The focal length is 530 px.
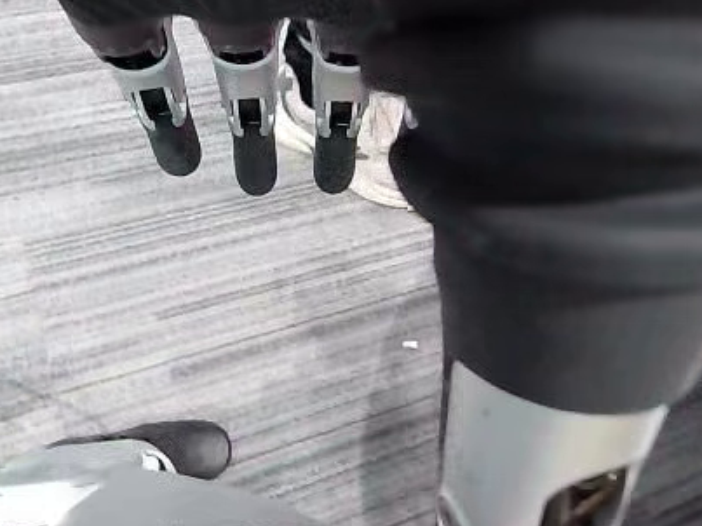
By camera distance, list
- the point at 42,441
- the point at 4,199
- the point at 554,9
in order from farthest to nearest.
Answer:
the point at 4,199, the point at 42,441, the point at 554,9

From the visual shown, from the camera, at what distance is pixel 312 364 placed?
22.42 inches

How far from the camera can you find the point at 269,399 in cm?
54.5

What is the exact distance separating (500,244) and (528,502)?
0.04 metres

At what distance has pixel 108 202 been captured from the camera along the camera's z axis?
0.58 metres

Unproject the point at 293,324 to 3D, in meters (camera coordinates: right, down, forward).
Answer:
(-0.065, 0.070, 0.581)

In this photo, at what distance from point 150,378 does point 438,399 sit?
12.39 inches

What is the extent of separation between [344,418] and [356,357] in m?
0.07

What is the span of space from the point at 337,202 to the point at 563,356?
0.59 m

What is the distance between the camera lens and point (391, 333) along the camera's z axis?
603 millimetres

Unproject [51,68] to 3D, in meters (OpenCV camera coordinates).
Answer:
(-0.355, -0.228, 0.622)

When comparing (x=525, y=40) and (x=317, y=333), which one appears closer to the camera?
(x=525, y=40)

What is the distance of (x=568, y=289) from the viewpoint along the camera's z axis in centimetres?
6.3

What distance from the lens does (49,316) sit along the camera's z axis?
0.53 metres

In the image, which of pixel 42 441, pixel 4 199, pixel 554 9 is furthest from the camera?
pixel 4 199

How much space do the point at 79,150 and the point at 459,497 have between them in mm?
627

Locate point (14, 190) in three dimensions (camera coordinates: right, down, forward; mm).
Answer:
(-370, -79, 563)

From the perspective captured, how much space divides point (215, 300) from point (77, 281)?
0.15 metres

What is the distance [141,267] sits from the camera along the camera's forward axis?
0.56m

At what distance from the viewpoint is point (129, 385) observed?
20.43 inches

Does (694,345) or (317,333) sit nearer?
(694,345)

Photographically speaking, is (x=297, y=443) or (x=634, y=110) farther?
(x=297, y=443)

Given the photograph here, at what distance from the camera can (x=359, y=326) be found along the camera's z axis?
1.961 ft
